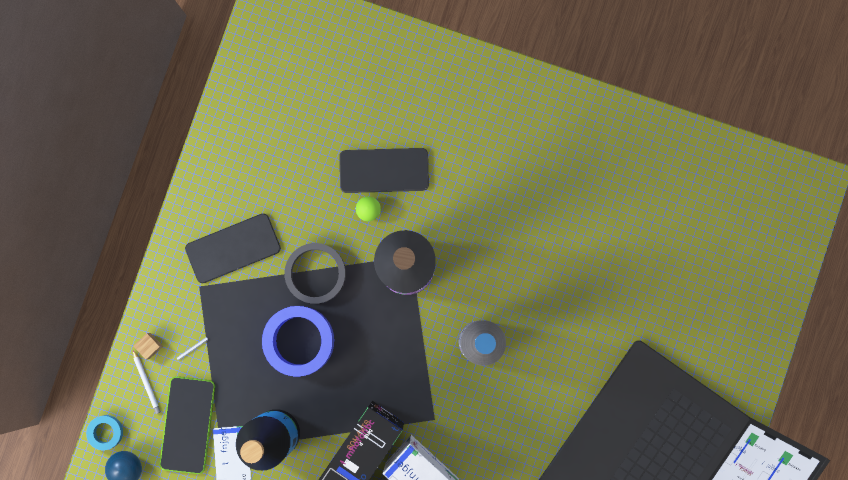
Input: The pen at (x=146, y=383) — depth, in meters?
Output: 2.08 metres
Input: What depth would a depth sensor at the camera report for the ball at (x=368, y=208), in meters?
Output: 2.06 metres
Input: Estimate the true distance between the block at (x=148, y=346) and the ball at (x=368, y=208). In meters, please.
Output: 0.41 metres
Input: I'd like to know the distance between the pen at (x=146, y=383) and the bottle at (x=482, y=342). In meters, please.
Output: 0.56 metres
